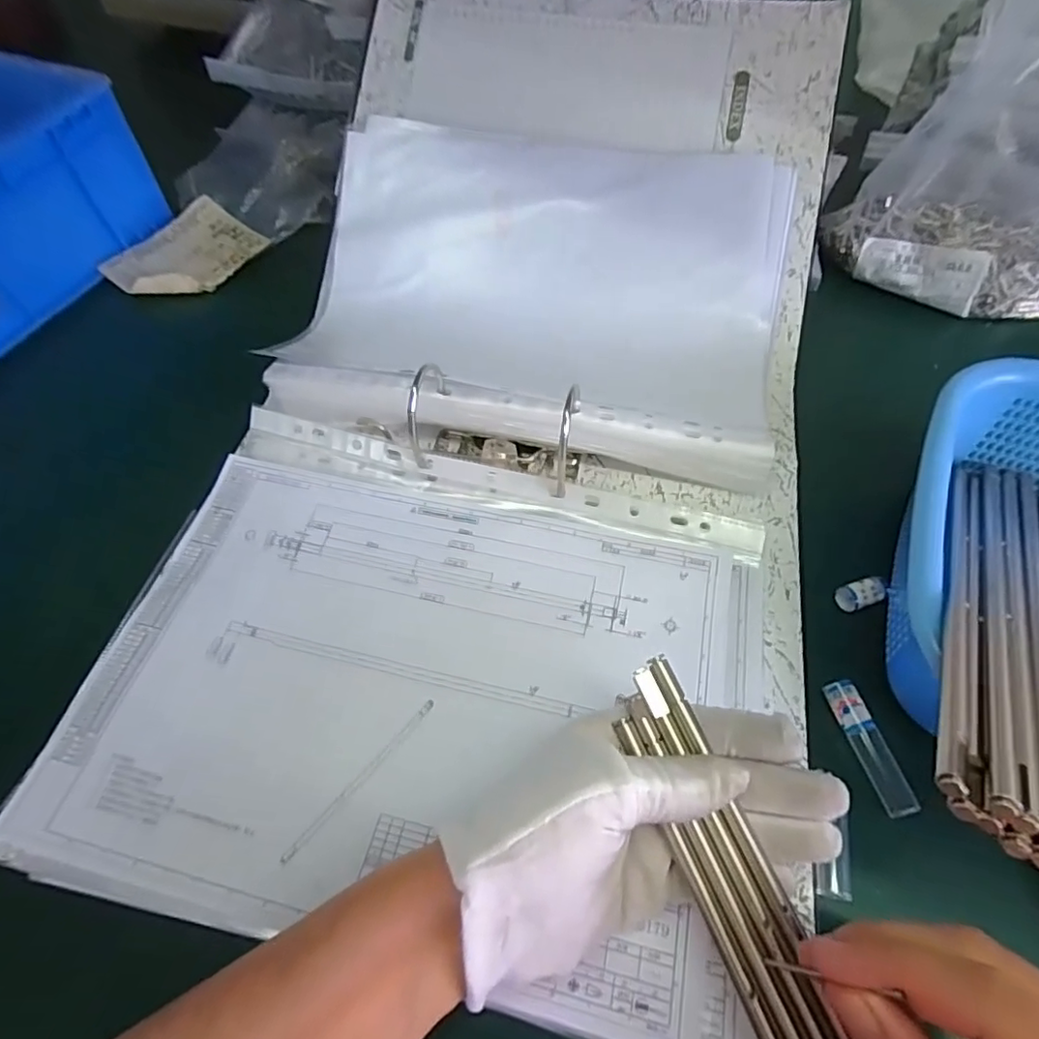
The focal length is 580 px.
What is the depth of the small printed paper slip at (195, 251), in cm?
45.9
